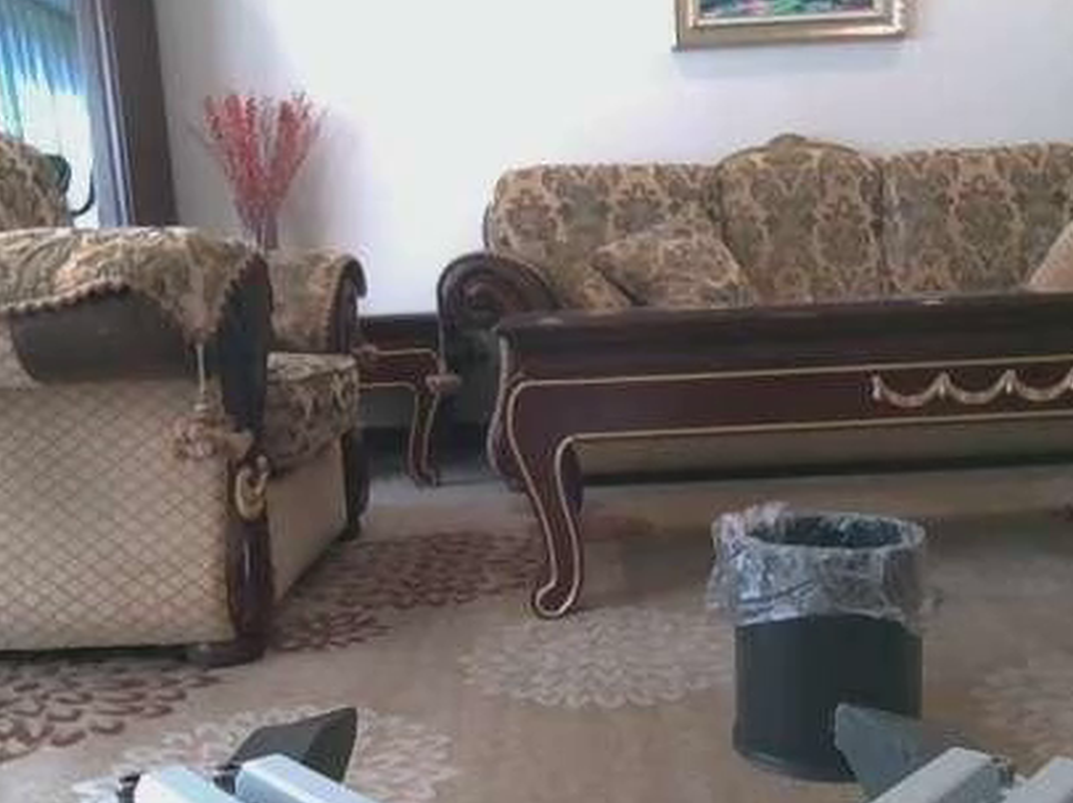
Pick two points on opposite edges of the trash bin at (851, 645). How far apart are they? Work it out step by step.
True span ≈ 20.0 cm
Edges: (735, 639), (920, 649)
Span in the image = sqrt((920 - 735)^2 + (649 - 639)^2) = 185 px
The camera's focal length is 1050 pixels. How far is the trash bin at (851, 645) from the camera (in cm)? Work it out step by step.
Depth = focal length * true span / span in the image = 1050 * 20.0 / 185 = 113.5 cm
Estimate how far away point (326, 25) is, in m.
3.589
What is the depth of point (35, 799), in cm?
120.8
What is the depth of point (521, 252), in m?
2.983
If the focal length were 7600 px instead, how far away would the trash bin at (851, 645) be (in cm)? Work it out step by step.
Depth = focal length * true span / span in the image = 7600 * 20.0 / 185 = 821.6 cm
